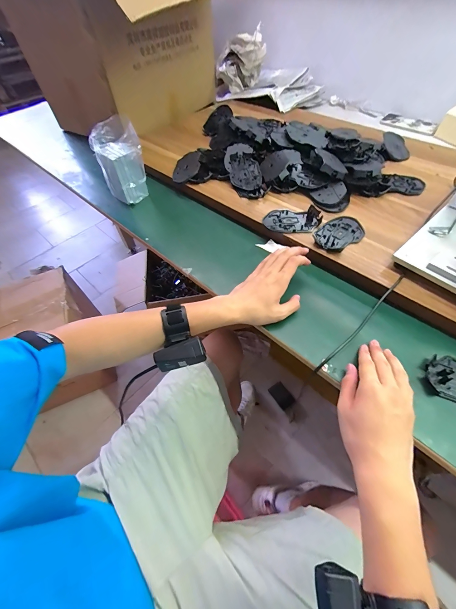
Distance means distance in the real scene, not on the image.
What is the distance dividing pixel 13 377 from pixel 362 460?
377 mm

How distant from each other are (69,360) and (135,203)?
17.05 inches

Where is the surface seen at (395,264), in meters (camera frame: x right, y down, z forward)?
(0.291, -0.069, 0.446)

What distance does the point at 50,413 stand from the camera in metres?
1.045

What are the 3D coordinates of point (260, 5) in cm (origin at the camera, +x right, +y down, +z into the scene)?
(13.3, -120.4, 103.4)

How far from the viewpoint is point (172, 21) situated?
72.7cm

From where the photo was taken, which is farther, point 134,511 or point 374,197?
point 374,197

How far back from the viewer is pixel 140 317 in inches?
14.77

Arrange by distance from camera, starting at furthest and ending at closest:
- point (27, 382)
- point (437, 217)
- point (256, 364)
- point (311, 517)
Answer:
point (256, 364) → point (437, 217) → point (311, 517) → point (27, 382)

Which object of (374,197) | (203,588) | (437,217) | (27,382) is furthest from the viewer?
(374,197)

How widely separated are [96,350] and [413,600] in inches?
16.05

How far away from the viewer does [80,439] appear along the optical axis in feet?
3.172

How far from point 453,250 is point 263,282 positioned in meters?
0.337

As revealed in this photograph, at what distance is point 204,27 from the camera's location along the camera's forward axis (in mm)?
860

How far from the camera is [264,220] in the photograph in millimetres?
536

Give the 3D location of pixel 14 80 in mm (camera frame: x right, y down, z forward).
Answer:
(-1469, -1540, 1762)

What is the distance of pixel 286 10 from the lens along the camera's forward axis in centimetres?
109.0

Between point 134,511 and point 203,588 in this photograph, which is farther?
point 134,511

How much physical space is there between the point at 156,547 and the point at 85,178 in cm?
80.6

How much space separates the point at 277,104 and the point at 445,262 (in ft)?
2.689

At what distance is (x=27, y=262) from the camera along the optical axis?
5.056 ft

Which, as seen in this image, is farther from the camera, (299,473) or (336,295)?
(299,473)

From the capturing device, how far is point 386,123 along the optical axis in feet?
2.900
